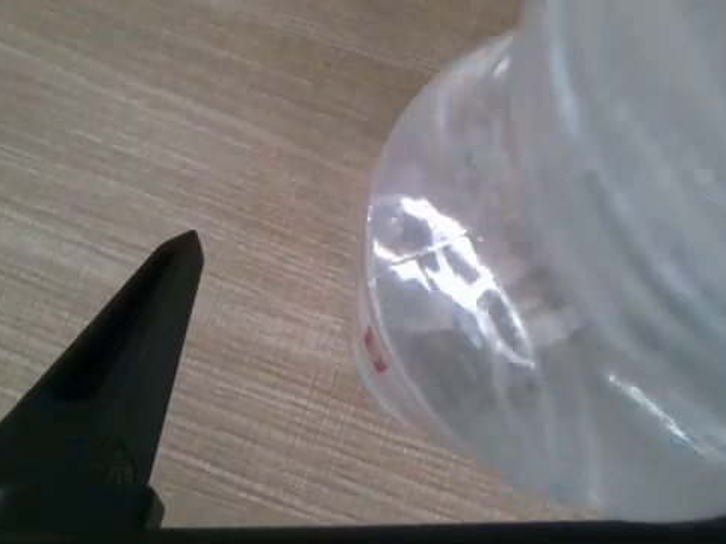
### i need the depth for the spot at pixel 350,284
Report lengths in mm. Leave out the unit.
206

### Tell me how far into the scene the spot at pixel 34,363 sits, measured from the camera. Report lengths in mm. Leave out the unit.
196

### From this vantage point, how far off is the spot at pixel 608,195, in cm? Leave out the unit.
21.7

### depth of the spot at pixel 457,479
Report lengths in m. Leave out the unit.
0.192

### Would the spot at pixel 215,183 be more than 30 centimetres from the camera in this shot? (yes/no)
No

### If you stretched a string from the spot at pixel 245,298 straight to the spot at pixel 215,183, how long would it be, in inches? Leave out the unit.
2.1

